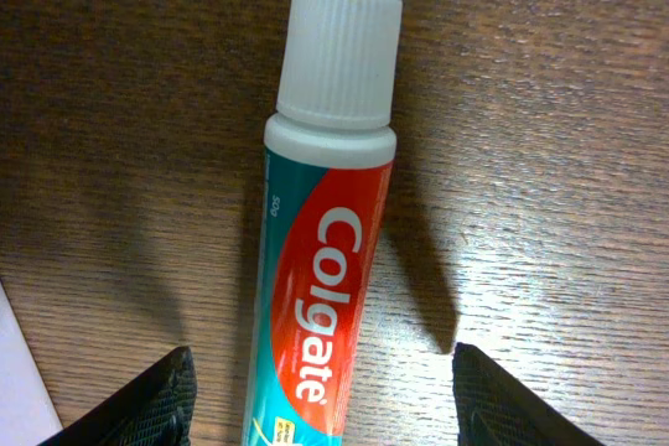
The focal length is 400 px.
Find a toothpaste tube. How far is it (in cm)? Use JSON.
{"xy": [330, 135], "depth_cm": 6.0}
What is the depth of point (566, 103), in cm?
7.5
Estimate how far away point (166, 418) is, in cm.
8.0
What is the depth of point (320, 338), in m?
0.075
